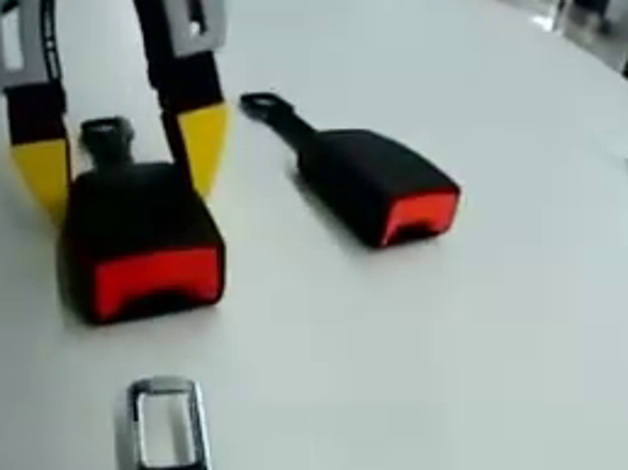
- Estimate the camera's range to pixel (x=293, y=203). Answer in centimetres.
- 24.8 cm
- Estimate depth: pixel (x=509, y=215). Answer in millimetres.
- 294 mm
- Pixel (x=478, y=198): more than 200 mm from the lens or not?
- Yep
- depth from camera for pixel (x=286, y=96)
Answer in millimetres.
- 351 mm
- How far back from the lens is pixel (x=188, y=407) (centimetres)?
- 14.6 cm
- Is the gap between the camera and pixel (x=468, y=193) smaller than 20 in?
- Yep
